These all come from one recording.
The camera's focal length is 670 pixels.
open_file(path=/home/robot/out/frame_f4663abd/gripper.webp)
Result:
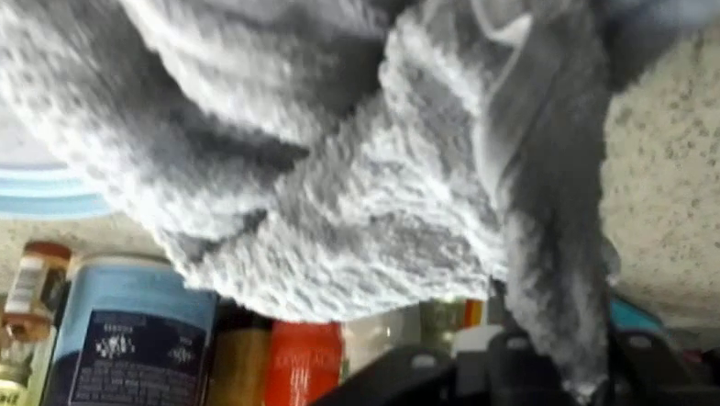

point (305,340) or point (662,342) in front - point (662,342)
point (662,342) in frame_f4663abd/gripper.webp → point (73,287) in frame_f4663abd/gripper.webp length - 34.3cm
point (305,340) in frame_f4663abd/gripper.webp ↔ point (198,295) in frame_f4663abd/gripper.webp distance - 6.8cm
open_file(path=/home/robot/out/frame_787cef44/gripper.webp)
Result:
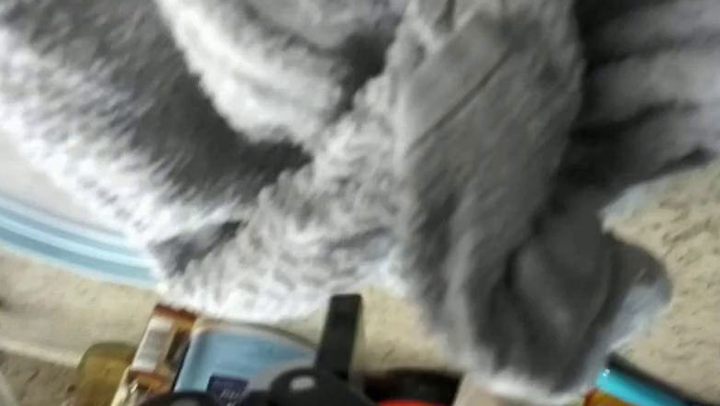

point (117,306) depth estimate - 40.9cm
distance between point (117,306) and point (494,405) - 22.8cm
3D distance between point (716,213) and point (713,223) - 0.6cm
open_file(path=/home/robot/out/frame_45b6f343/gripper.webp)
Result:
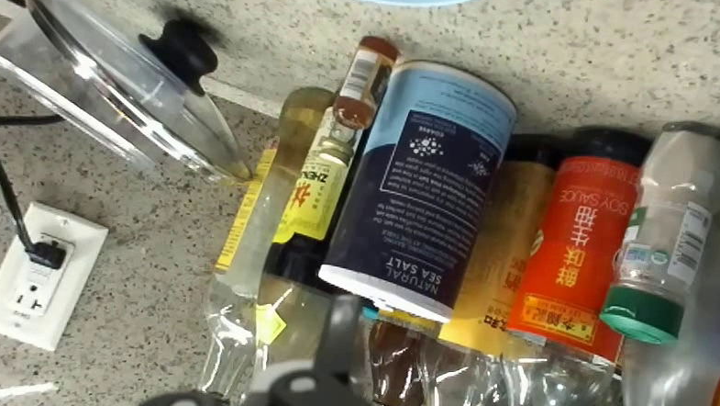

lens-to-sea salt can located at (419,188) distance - 37.7cm
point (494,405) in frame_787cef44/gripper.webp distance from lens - 36.1cm
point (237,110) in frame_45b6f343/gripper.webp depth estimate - 63.4cm
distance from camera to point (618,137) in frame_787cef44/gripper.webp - 14.9cm
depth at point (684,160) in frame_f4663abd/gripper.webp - 25.7cm
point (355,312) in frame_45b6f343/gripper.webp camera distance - 14.6cm
